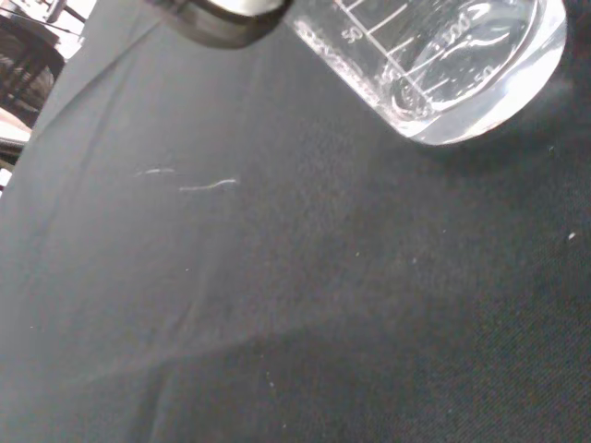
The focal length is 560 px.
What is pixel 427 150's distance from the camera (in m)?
0.191

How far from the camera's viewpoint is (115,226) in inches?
14.30

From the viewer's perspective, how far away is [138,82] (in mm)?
483

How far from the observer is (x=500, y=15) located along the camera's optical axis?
15.5cm

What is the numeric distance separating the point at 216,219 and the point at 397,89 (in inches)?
5.17

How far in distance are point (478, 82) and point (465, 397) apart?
0.088 m

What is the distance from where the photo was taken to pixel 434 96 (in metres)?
0.167

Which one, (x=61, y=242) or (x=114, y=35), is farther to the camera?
(x=114, y=35)

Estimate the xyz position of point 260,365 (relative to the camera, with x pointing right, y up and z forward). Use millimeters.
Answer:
(-13, -51, 198)

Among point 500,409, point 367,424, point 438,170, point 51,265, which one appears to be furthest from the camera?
point 51,265

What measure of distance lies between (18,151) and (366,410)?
72.6 centimetres

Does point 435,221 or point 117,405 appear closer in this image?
point 435,221

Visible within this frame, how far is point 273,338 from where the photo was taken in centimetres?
20.0

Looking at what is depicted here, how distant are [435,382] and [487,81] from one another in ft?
0.283

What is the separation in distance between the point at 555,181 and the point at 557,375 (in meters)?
0.052

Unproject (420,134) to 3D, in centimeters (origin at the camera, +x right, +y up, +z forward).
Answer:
(3.9, 2.8, 18.1)

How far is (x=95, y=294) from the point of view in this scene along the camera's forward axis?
33.2cm

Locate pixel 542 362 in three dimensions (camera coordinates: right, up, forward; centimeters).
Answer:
(5.6, -3.2, 13.0)

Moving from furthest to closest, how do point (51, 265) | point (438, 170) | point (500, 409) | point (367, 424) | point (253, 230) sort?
1. point (51, 265)
2. point (253, 230)
3. point (438, 170)
4. point (367, 424)
5. point (500, 409)

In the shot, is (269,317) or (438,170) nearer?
(438,170)

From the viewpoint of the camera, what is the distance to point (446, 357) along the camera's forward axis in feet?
0.486

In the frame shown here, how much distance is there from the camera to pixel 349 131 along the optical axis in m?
0.229

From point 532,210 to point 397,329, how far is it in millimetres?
49
